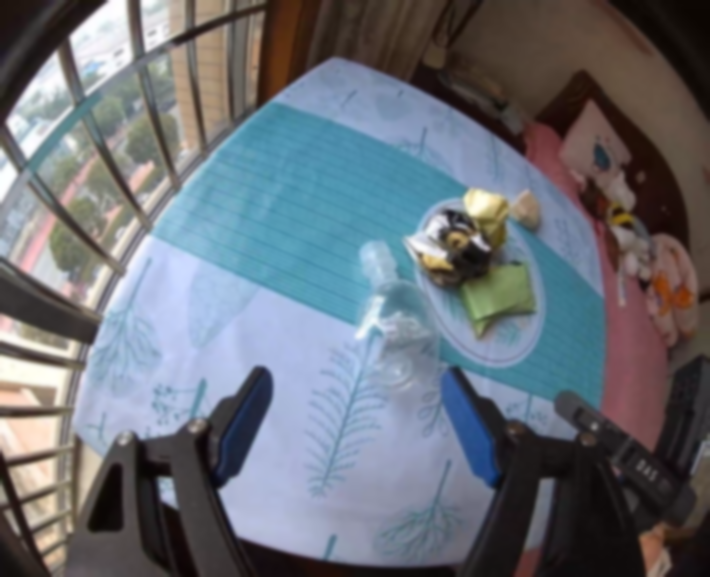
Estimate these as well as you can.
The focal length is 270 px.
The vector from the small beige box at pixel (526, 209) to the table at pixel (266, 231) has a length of 13 inches.
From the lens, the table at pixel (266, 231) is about 9 inches away.
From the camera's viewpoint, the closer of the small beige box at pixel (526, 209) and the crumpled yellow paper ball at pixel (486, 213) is the crumpled yellow paper ball.
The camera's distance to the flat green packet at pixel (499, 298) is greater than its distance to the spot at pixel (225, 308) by 2 inches.
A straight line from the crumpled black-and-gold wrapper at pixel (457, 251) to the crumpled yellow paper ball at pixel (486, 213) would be 2 inches long.
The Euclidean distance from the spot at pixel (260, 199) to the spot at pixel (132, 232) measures 17 inches.
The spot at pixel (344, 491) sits 7 inches from the camera.
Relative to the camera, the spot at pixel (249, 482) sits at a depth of 6 inches.
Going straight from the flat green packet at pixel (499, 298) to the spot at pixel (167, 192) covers 26 inches.
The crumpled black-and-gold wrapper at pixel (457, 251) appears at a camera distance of 8 inches.
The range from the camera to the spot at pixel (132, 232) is 17 inches.
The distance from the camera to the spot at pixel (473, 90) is 29 inches.
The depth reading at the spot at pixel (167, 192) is 19 inches.
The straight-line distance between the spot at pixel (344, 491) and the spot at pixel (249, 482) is 3 inches.
